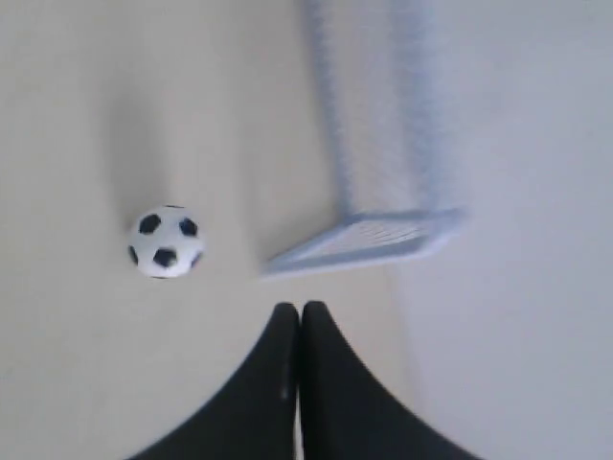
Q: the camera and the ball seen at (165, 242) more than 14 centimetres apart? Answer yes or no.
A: yes
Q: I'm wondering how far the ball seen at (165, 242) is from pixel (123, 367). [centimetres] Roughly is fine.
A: 6 centimetres
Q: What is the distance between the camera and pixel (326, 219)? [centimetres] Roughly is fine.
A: 33 centimetres
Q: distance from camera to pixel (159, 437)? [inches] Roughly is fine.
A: 9 inches
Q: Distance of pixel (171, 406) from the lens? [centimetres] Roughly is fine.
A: 24 centimetres
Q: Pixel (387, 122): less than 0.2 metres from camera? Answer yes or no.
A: no
